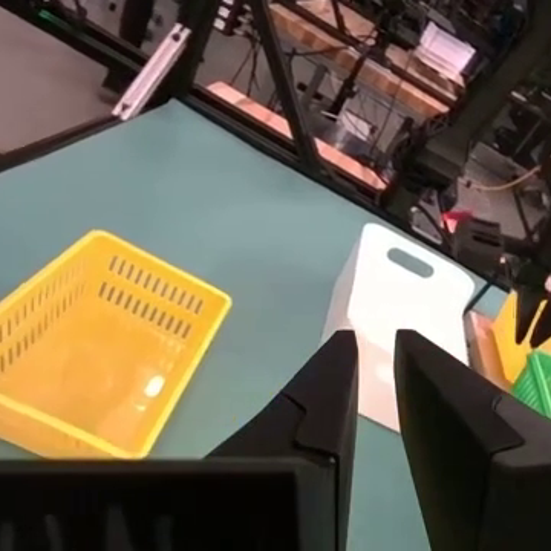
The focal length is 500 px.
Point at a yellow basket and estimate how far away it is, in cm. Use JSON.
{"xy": [69, 368], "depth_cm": 32.5}
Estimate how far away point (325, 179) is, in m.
0.706
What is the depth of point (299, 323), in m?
0.471
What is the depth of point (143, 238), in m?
0.454
